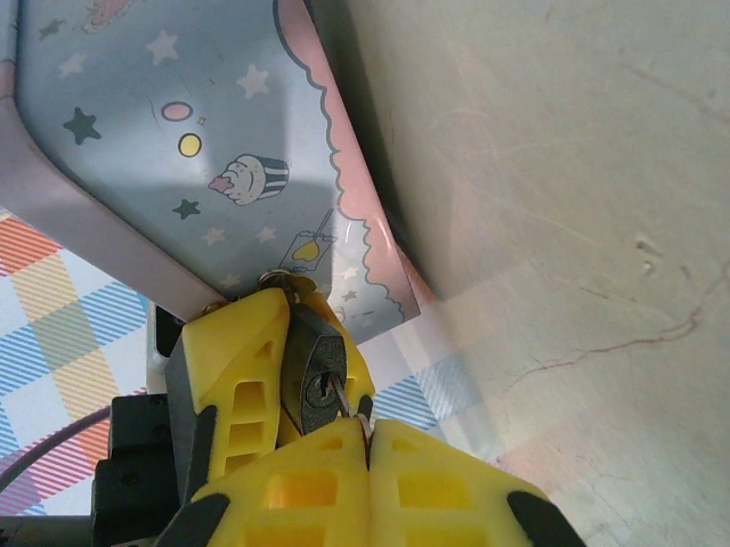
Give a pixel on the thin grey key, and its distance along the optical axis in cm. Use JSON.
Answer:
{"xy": [345, 401], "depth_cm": 13.8}

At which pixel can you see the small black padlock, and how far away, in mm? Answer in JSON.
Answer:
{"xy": [310, 369], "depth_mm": 132}

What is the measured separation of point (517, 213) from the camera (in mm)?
84

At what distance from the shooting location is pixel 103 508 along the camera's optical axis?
146mm

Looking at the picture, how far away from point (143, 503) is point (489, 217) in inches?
5.78

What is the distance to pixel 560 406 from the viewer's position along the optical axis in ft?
0.370

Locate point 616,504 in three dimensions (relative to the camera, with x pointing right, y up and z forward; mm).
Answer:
(63, -56, 108)

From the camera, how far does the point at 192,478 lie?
0.412ft

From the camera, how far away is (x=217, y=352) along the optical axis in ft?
0.430

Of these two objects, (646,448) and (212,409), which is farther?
(212,409)

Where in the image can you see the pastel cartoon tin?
[172, 137]

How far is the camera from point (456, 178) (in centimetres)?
10.6

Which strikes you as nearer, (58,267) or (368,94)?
(368,94)

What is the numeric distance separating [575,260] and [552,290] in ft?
0.047

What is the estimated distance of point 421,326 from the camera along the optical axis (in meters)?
0.297

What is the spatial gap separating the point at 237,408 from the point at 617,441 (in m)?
0.097

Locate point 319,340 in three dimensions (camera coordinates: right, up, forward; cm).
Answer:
(-1.2, -1.9, 13.0)

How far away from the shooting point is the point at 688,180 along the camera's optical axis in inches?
1.76

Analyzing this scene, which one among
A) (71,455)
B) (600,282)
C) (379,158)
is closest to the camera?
(600,282)
